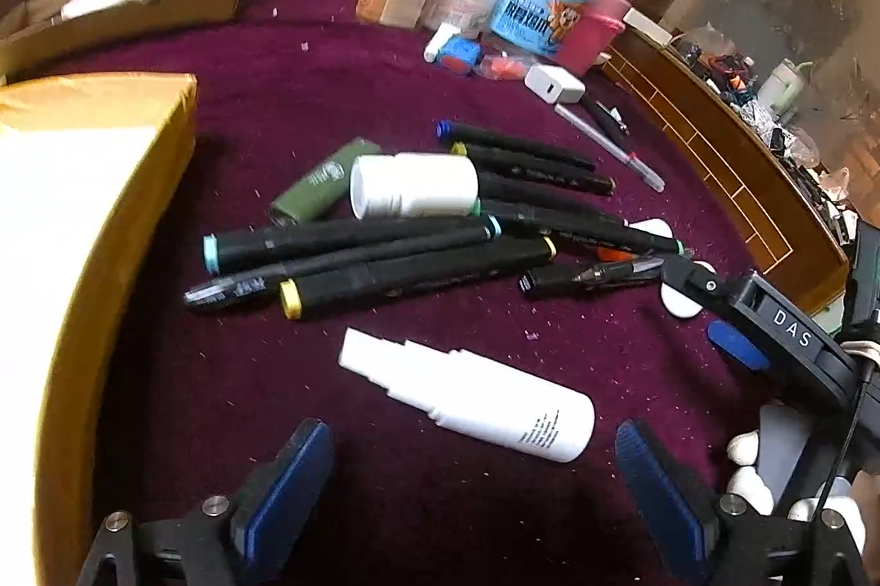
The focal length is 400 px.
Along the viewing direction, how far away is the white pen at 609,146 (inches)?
14.8
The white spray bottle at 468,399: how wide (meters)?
0.032
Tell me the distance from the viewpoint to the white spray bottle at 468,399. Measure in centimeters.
14.6
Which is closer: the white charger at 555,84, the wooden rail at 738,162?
white charger
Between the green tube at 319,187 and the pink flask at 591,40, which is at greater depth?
pink flask
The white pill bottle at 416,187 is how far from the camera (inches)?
7.0
